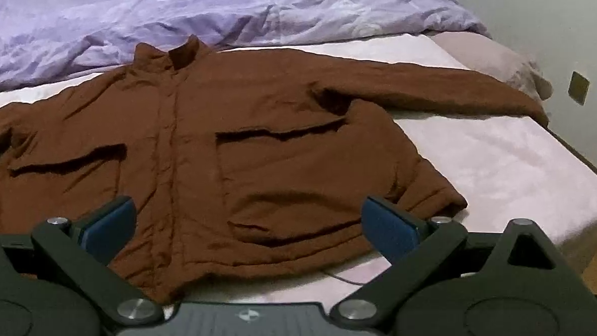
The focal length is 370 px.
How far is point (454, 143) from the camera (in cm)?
44.9
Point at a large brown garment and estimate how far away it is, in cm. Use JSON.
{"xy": [250, 161], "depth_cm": 43.3}
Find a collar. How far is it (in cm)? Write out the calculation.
Location: (149, 59)
Edges: (133, 60), (210, 49)
Apparent size = sqrt((210 - 133)**2 + (60 - 49)**2) = 78 px
Physical size ~ 16.1 cm
Distance from the camera = focal length * physical size / apparent size = 370 * 16.1 / 78 = 76.4 cm
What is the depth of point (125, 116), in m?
0.559
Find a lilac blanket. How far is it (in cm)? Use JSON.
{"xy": [23, 34], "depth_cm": 93.7}
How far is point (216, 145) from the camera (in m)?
0.473
